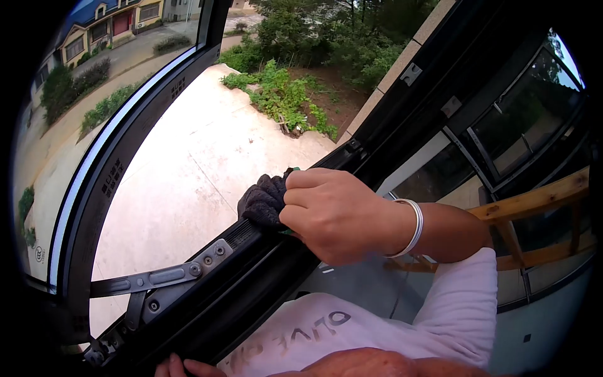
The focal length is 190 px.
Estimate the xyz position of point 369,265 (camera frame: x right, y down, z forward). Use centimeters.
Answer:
(62.9, 79.3, 183.3)

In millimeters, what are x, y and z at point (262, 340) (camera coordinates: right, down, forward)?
(-67, 218, 209)

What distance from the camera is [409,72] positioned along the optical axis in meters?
0.220

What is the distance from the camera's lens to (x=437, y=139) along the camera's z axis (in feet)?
2.725

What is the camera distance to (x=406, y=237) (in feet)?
0.543

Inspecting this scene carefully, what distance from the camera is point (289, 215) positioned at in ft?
0.572

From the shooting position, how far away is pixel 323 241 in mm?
155

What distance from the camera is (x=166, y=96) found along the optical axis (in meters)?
0.209

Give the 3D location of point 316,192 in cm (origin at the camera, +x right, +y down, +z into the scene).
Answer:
(0.7, 0.2, 17.1)

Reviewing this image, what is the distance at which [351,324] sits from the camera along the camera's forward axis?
203mm

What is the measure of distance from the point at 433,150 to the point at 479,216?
0.565 m

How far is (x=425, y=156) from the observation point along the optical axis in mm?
923

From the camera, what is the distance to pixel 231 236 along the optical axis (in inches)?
7.93
